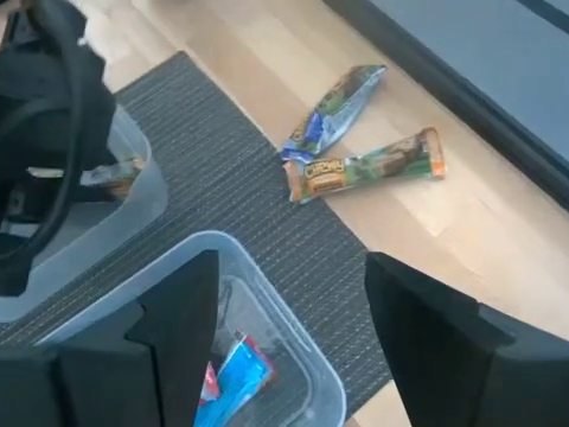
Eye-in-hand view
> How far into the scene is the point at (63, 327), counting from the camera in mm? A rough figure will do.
220 millimeters.
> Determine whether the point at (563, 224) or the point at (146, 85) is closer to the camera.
The point at (563, 224).
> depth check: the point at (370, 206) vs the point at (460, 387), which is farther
The point at (370, 206).
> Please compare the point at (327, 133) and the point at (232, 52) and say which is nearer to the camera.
The point at (327, 133).
